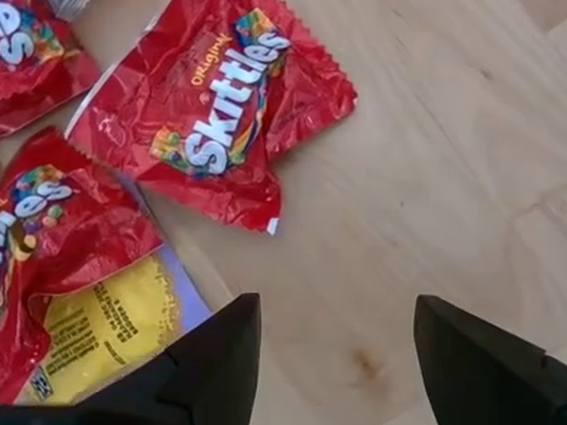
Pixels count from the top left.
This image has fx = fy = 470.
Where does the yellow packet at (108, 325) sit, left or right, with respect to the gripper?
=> I'm going with left.
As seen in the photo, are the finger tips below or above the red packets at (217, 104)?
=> In the photo, the finger tips are below the red packets at (217, 104).
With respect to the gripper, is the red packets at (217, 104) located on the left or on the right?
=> Left, I think.
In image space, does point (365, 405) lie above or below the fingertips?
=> Point (365, 405) appears below the fingertips in the photo.
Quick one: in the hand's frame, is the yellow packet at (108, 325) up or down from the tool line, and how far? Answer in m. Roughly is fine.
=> Move the gripper 0.03 metres down.
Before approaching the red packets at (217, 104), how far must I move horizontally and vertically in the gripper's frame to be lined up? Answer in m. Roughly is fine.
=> It's 0.04 metres left and 0.04 metres up in the gripper's frame.
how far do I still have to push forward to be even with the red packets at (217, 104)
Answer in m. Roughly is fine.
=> About 0.05 metres, forward only.
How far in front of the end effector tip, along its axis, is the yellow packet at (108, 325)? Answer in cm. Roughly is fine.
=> 4 centimetres or so.
